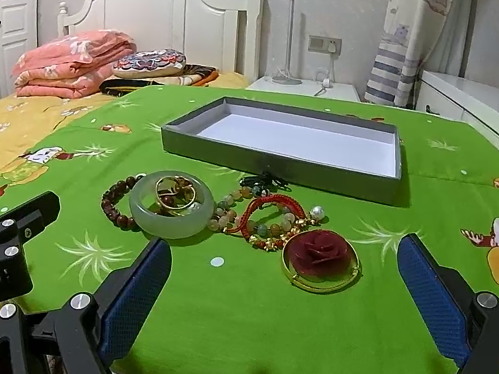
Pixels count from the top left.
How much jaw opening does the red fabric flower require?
Approx. 48 mm.
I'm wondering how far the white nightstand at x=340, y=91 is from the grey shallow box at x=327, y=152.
Approx. 1068 mm.
